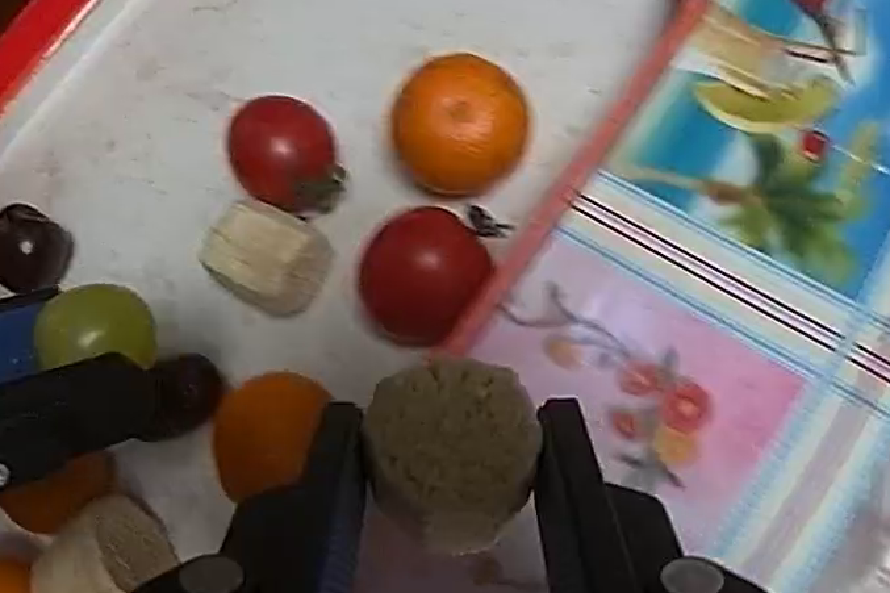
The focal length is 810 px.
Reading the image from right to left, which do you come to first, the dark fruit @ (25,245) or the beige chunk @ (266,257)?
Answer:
the beige chunk
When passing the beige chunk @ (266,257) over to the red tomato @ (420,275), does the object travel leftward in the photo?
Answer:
no
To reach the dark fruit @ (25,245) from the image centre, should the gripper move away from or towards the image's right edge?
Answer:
away from
